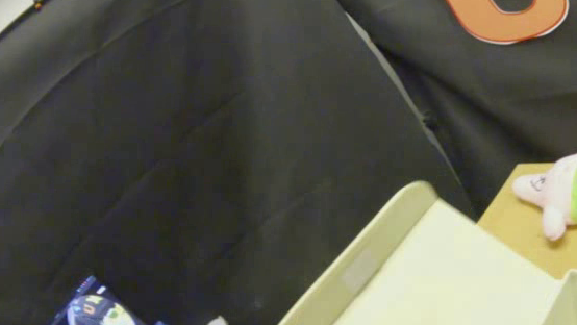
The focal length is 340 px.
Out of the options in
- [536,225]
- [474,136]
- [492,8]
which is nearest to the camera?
[536,225]

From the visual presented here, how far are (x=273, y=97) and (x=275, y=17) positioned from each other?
12.41 inches

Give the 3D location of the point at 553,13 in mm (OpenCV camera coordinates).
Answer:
(542, -433, 535)

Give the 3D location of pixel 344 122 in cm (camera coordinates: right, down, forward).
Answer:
(16.7, -14.3, 104.6)

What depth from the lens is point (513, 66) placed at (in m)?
0.707

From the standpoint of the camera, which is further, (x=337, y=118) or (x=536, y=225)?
(x=337, y=118)

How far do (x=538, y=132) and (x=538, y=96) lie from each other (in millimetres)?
123

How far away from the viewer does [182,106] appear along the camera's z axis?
0.982m

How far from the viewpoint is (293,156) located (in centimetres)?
102.6

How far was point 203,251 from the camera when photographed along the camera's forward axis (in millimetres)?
984

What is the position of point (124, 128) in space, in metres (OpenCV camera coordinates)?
(-0.504, -0.132, 0.947)

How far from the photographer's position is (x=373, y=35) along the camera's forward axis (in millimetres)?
1074

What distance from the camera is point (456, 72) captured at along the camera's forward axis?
875 mm

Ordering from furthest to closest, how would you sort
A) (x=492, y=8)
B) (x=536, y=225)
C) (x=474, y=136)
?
(x=474, y=136), (x=492, y=8), (x=536, y=225)

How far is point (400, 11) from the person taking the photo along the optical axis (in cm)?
93.2

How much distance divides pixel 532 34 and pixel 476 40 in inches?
6.69

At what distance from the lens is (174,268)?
0.967 meters

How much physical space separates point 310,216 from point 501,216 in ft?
1.841

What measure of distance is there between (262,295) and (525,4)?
46.48 inches

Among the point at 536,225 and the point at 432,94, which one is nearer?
the point at 536,225

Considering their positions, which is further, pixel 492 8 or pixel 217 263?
pixel 217 263

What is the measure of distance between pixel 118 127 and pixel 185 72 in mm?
269

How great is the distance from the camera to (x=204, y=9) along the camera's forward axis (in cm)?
99.8
